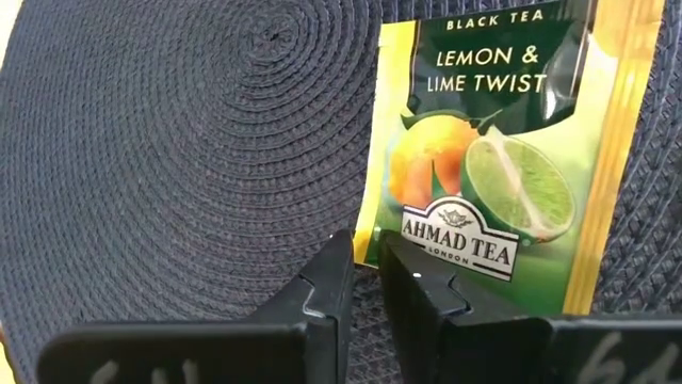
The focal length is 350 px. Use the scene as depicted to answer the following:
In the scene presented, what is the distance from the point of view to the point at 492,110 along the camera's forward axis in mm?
78

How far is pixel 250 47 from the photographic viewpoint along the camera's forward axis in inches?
5.31

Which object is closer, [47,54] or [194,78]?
[194,78]

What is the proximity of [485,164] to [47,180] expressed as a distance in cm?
19.7

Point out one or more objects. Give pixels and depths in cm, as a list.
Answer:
- lemon-lime tea sachet (496, 149): 7.8 cm

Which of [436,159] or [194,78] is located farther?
[194,78]

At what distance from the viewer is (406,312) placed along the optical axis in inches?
3.14

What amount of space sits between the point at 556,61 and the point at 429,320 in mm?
58

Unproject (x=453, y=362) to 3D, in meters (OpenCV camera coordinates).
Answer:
(0.019, 0.029, 0.057)

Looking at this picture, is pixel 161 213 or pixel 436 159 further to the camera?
pixel 161 213

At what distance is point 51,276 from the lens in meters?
0.156

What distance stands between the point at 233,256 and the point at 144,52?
106mm

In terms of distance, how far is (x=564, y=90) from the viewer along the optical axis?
7.0cm

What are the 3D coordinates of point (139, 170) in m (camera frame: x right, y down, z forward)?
(-0.085, -0.008, 0.147)

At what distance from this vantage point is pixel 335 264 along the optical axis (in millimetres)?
79

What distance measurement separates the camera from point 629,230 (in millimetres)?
85

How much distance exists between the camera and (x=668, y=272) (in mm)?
81

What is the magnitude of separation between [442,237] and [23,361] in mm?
190
